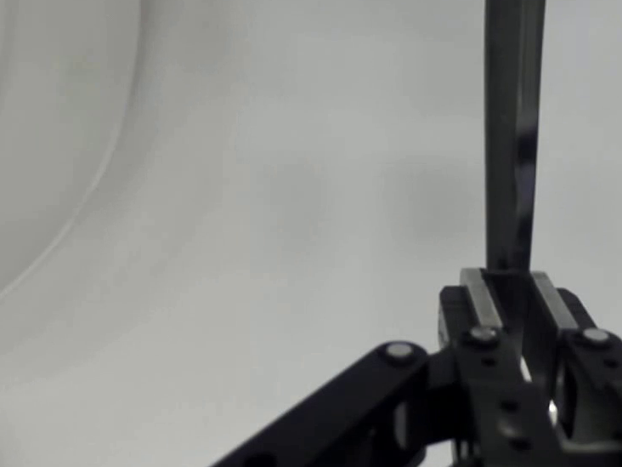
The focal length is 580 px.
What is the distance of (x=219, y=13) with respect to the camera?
0.208 meters

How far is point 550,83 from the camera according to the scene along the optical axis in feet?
0.709

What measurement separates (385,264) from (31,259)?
4.90 inches

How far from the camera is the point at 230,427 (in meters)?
0.243

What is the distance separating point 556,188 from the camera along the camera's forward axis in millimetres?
225

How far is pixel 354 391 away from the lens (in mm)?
107

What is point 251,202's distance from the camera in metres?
0.222

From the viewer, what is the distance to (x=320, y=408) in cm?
10.2

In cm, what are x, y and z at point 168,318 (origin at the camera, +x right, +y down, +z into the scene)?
(-5.3, 3.2, 23.1)

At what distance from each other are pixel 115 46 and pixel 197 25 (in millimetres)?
30

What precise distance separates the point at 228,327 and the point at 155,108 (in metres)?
0.085

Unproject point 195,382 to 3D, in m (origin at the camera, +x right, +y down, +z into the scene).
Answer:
(-0.045, 0.059, 0.238)

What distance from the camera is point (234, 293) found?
230 millimetres

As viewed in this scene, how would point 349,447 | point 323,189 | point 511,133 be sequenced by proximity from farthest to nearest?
point 323,189 → point 511,133 → point 349,447

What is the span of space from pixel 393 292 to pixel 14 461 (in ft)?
0.527

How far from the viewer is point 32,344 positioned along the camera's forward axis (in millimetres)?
232

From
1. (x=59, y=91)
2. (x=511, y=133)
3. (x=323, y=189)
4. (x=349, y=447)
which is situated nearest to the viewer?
(x=349, y=447)

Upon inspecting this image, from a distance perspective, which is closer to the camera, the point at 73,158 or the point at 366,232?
the point at 73,158

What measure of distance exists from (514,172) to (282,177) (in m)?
0.096

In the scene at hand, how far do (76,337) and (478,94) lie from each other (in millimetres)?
177

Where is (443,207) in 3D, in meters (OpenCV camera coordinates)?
(0.053, -0.010, 0.225)

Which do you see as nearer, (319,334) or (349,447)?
(349,447)
